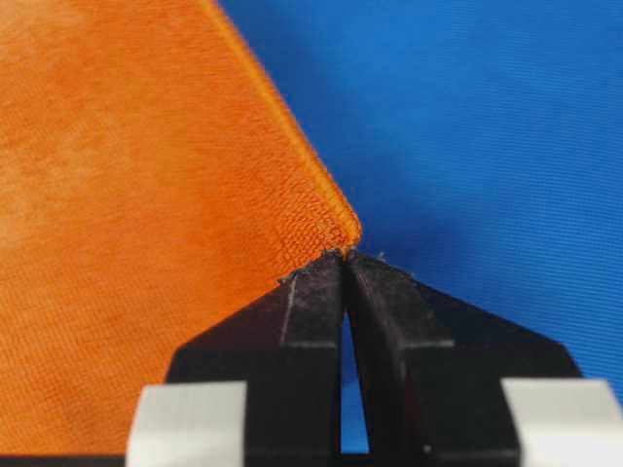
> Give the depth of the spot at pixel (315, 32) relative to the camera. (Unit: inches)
Roughly 9 in from the viewpoint.
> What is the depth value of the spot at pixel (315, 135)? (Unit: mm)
221 mm.
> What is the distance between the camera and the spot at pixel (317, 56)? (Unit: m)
Depth: 0.23 m.
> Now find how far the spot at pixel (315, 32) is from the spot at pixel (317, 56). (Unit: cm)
roughly 1 cm
